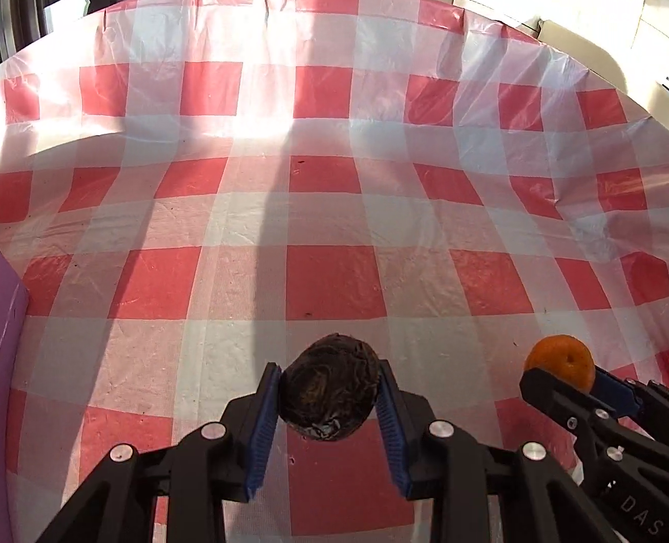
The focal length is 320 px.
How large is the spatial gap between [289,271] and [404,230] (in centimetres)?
9.0

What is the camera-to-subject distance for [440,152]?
11.68 inches

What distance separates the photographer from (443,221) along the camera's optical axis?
0.775 ft

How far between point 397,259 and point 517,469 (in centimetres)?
15.7

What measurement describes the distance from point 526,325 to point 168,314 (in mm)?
227

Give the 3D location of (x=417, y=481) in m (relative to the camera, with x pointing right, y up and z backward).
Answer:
(0.020, -0.050, -0.062)

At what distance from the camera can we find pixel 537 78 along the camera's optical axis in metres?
0.25

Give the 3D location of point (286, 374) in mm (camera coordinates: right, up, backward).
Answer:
(-17, -37, -110)

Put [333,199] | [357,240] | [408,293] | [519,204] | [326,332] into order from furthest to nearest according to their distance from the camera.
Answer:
[519,204] → [333,199] → [357,240] → [408,293] → [326,332]

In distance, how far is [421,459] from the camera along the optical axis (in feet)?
0.23

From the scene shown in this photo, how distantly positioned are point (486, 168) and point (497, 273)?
14.7 cm

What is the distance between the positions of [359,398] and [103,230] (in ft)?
0.75

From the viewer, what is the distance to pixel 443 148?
29.8 cm

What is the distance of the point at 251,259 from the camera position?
0.632ft

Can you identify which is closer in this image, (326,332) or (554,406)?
(554,406)

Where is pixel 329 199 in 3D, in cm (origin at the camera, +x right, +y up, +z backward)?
(-0.4, 5.5, -23.6)

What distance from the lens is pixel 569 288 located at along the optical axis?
211 mm

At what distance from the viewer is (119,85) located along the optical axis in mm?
207

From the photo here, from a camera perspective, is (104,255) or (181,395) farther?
(104,255)

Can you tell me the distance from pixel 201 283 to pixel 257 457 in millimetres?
129

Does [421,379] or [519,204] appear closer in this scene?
[421,379]

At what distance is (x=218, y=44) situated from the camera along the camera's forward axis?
8.34 inches

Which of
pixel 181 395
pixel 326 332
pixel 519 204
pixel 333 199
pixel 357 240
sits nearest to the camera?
pixel 181 395
